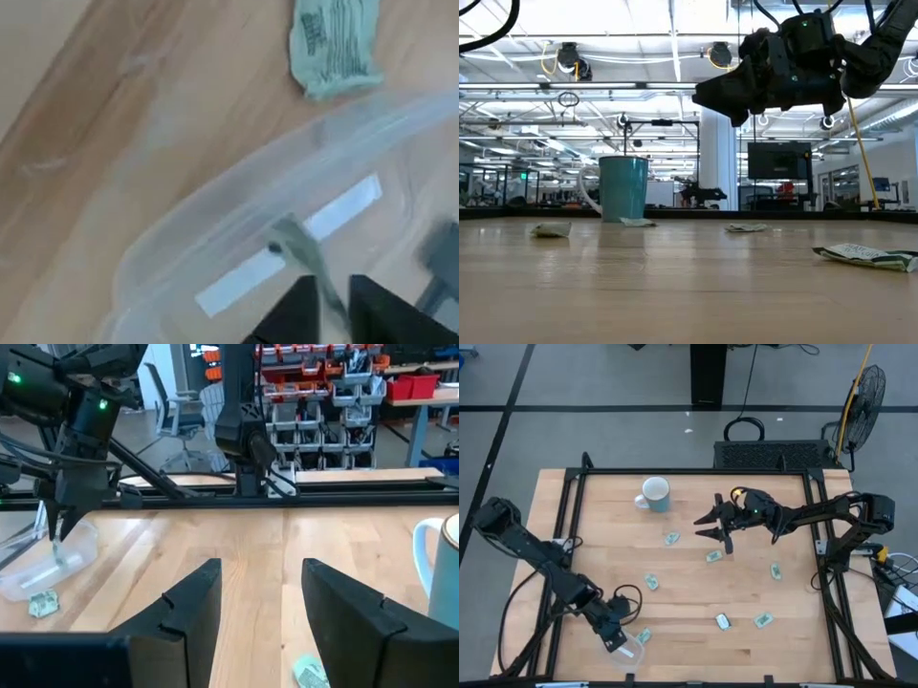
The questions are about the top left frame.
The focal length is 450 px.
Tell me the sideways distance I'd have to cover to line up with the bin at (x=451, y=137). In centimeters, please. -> 5.8 cm right.
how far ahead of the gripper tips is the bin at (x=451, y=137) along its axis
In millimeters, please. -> 91 mm.
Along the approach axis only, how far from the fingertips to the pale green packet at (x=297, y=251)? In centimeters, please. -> 5.2 cm.
